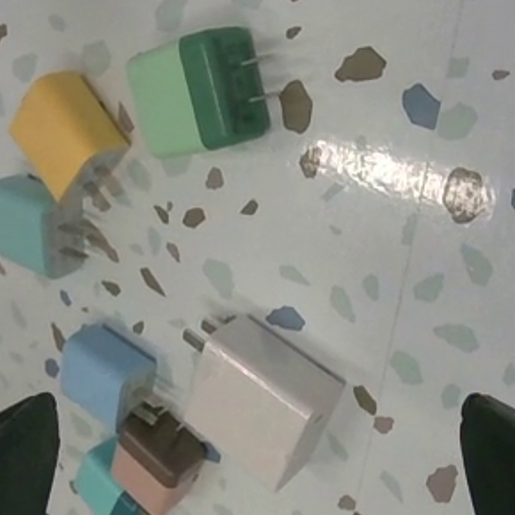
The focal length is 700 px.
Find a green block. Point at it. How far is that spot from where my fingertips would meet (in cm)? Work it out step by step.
Where the fingertips would meet: at (257, 413), depth ~ 14.9 cm
Green block: at (198, 86), depth ~ 24.9 cm
Ahead = object depth - fingertip depth = 24.9 - 14.9 = 10.0 cm
Right of the fingertips ~ -2.2 cm
Down from the fingertips ~ -10.4 cm
Total distance = sqrt(ahead**2 + right**2 + down**2) = sqrt(10.0**2 + (-2.2)**2 + (-10.4)**2) = 14.6 cm
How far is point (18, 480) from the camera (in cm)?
12.5
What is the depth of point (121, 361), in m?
0.35
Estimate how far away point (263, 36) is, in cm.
25.6
